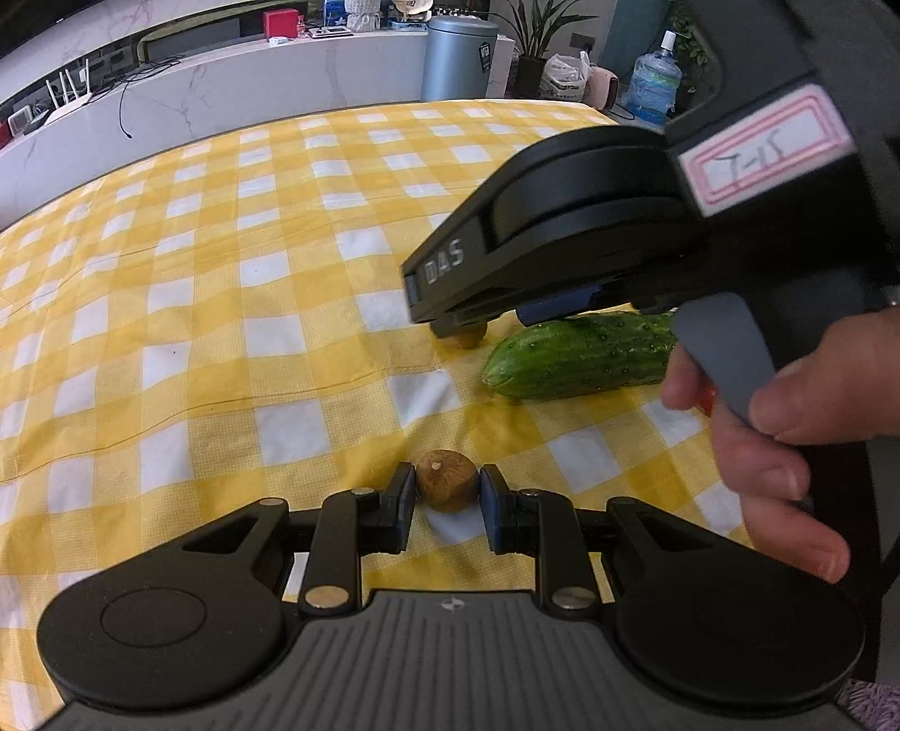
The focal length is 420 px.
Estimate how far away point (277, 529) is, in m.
0.084
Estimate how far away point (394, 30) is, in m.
1.196
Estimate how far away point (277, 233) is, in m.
0.246
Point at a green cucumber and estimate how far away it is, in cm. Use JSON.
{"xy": [580, 356], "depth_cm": 17.8}
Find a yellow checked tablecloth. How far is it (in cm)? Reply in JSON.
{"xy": [225, 293], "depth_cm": 21.1}
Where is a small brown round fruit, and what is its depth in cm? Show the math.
Position in the image: (448, 488)
Opposite edges: (444, 449), (450, 513)
Apparent span = sqrt((450 - 444)^2 + (513 - 449)^2) = 64 px
Actual span: about 2.4 cm
Depth = focal length * actual span / apparent span = 420 * 2.4 / 64 = 15.8 cm
